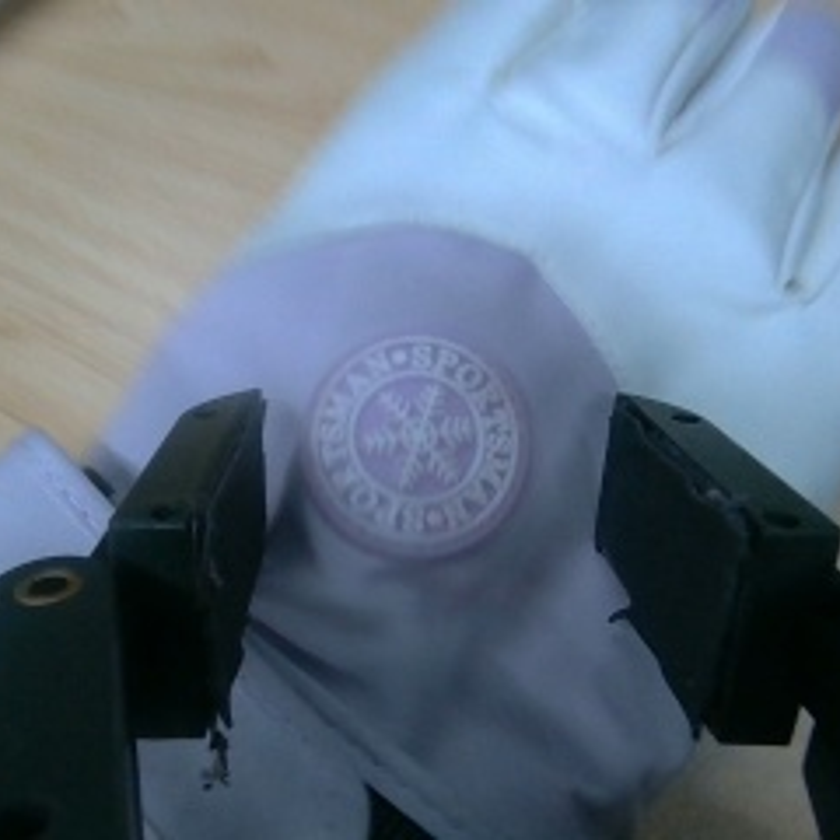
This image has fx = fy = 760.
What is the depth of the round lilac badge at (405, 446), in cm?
9.8
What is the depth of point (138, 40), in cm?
20.5
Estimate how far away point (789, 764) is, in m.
0.110
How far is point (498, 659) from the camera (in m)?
0.095
